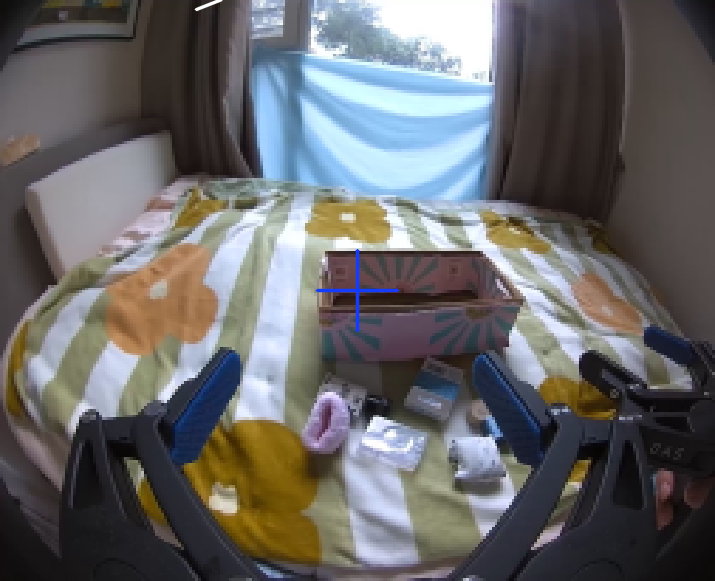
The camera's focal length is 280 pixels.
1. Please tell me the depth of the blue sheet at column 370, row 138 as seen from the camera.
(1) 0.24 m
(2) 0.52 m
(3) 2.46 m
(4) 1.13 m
(4)
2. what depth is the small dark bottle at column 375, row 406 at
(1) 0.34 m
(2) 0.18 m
(1)
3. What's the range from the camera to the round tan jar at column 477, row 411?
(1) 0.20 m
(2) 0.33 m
(2)
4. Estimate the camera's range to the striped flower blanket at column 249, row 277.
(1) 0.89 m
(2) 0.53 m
(2)
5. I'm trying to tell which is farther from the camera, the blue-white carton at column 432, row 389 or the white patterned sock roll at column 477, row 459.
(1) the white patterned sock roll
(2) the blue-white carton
(2)
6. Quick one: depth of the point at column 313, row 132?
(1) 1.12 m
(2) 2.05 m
(1)
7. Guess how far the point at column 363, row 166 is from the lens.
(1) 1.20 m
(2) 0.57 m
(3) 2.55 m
(1)
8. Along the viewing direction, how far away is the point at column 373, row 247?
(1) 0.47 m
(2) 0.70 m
(2)
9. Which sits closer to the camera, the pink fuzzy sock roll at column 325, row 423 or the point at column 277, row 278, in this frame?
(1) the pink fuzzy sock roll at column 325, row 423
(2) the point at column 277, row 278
(1)
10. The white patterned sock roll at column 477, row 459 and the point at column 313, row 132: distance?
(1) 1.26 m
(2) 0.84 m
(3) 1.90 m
(1)
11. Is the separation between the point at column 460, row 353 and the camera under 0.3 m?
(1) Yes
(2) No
(2)
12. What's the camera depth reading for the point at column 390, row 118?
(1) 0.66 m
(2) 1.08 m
(2)
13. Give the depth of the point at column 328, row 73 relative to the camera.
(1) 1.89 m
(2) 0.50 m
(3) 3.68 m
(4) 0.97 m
(4)
